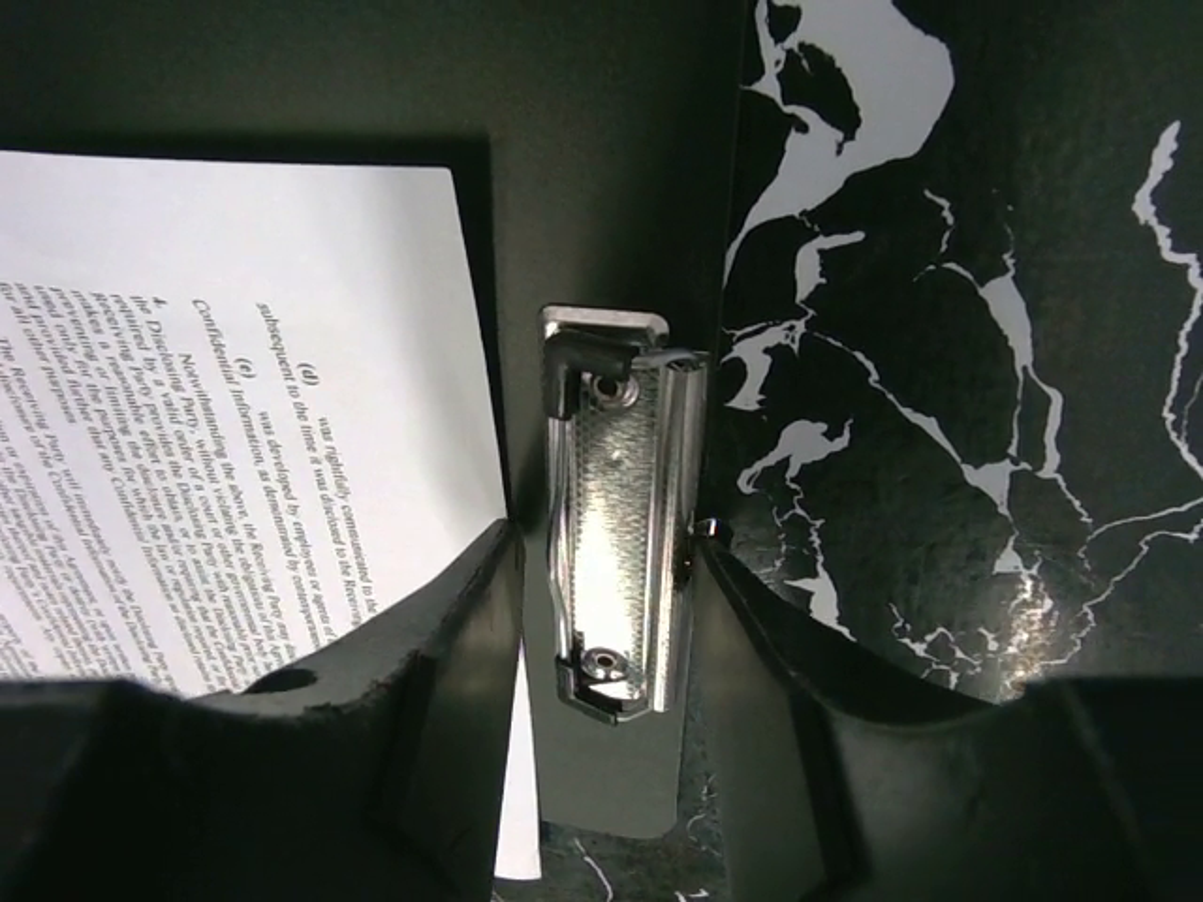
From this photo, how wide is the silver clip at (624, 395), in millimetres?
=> 27 millimetres
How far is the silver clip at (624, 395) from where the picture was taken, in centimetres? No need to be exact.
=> 13 centimetres
